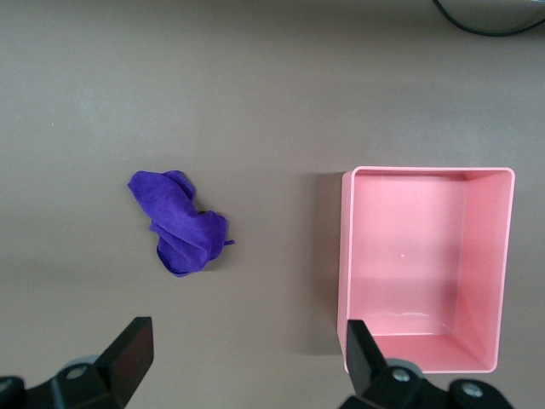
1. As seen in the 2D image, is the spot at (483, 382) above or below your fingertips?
below
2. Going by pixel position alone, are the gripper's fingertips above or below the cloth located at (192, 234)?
below
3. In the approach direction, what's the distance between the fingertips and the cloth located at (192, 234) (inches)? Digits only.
13.6
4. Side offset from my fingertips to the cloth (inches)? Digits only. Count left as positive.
4.5
